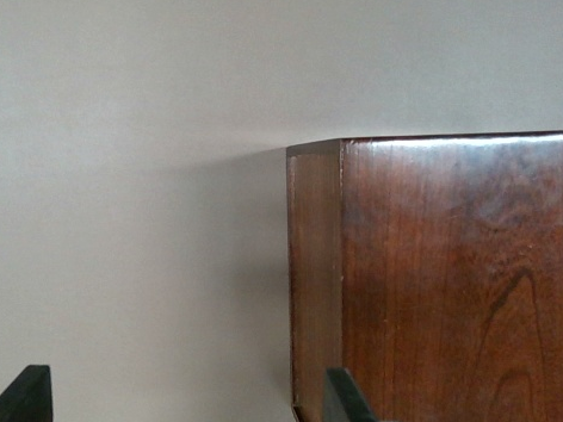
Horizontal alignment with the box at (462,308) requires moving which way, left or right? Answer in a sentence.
In the photo, the box at (462,308) is found to the right of the gripper.
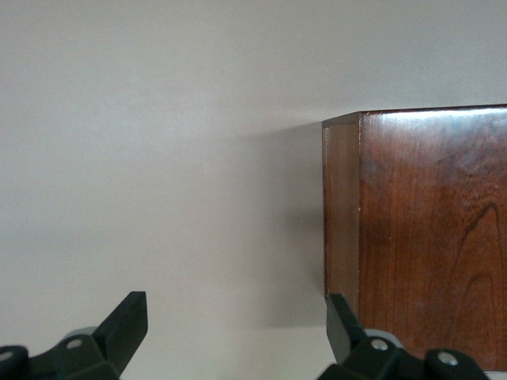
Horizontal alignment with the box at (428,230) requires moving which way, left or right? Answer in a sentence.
In the photo, the box at (428,230) is found to the right of the gripper.
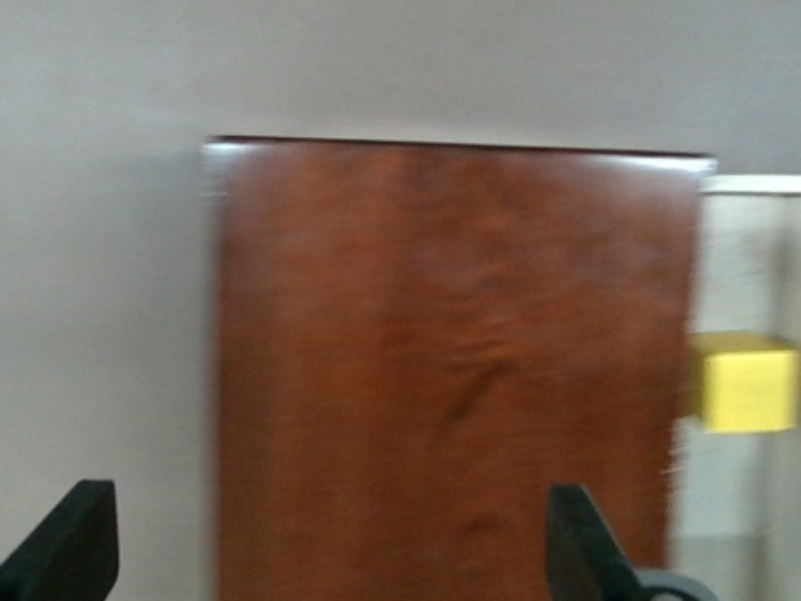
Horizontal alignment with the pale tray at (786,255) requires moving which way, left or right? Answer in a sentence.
In the photo, the pale tray at (786,255) is found to the right of the gripper.
